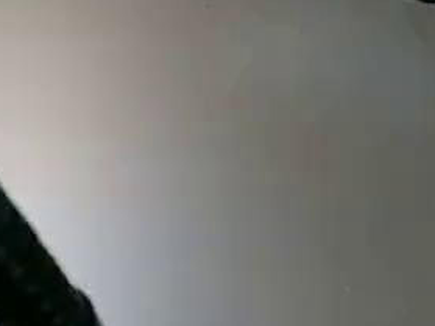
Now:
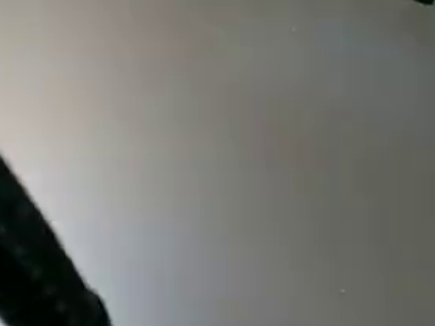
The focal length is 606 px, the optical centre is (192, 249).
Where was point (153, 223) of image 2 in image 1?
[158, 223]
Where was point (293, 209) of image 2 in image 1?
[298, 208]
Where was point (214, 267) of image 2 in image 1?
[219, 266]
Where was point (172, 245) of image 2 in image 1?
[177, 245]
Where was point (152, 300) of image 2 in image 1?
[157, 299]
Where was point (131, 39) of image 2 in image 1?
[135, 40]
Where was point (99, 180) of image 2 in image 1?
[103, 180]
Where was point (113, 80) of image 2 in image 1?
[117, 81]
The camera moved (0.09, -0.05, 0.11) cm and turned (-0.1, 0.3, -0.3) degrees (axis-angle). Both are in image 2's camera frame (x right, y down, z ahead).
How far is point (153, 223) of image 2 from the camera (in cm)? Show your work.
Same point in image 1: (158, 223)
Lens distortion: small
With the camera's turn undone = (158, 223) rotated by (0.1, -0.3, 0.3) degrees = (155, 222)
Shift in x = 155 - 153 = 2 px, too small to triangulate
Depth by eye ≈ 23.8 cm
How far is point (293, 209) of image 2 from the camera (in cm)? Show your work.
Same point in image 1: (298, 208)
Lens distortion: small
With the camera's turn undone = (298, 208) rotated by (0.1, -0.3, 0.3) degrees = (295, 208)
Shift in x = 295 - 293 = 2 px, too small to triangulate
Depth by eye ≈ 23.1 cm
